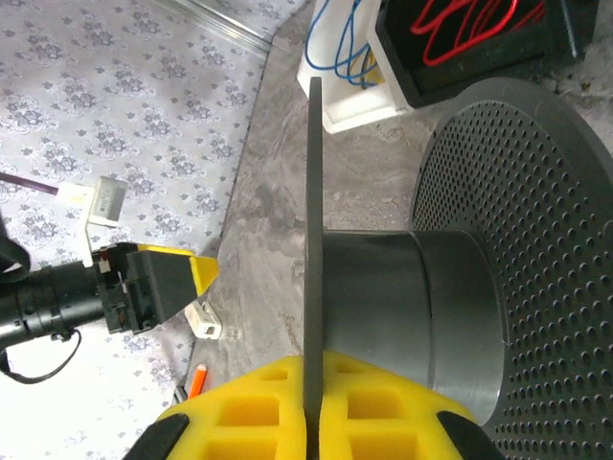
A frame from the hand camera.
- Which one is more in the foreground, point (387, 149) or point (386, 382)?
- Point (386, 382)
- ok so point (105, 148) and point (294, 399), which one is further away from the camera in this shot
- Point (105, 148)
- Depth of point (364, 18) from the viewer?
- Roughly 397 millimeters
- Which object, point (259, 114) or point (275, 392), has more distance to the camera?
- Point (259, 114)
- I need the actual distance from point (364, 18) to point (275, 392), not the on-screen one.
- Roughly 421 millimeters
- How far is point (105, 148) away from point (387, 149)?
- Roughly 538 millimeters
